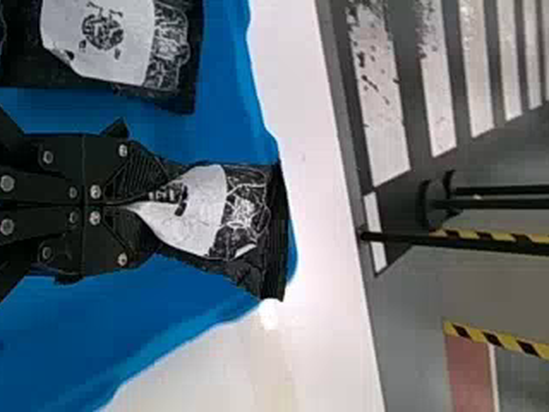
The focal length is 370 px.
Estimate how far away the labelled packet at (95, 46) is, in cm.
22.5
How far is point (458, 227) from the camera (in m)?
2.380
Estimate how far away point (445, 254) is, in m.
2.358
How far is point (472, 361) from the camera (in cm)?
290.6
